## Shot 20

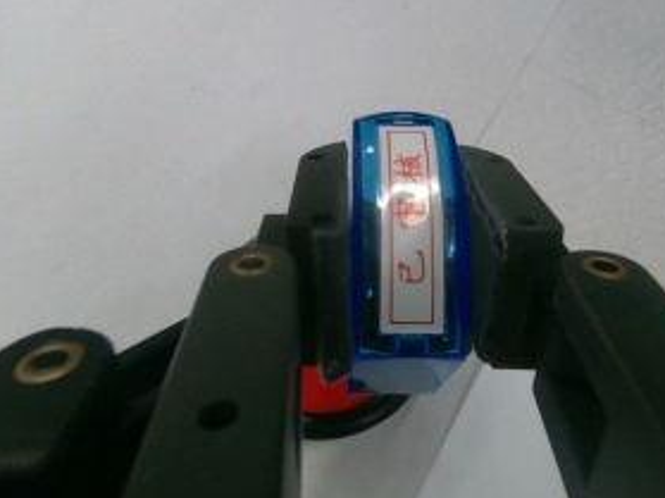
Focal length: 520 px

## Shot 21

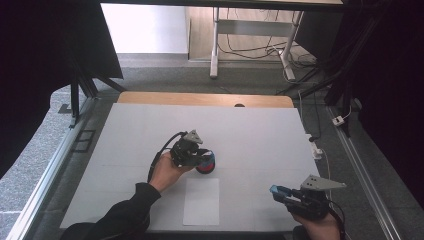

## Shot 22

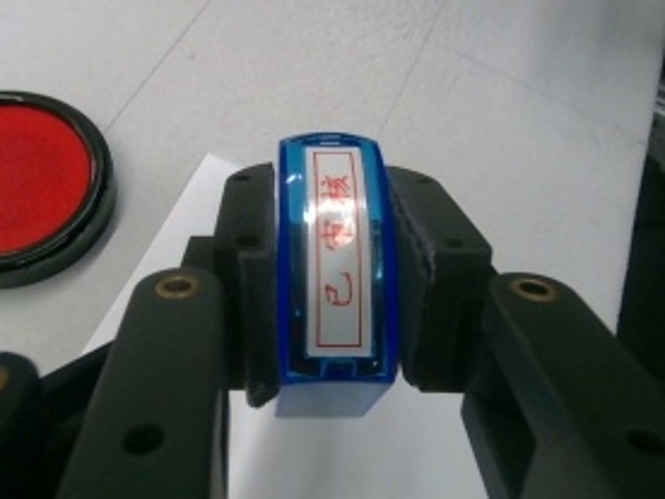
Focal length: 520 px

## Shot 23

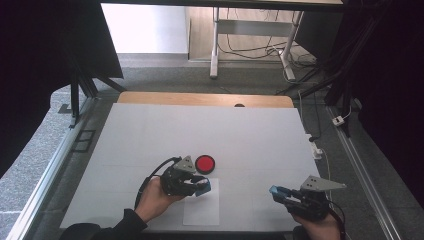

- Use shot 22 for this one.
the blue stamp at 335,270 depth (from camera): 85 mm
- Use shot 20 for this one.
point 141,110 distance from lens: 200 mm
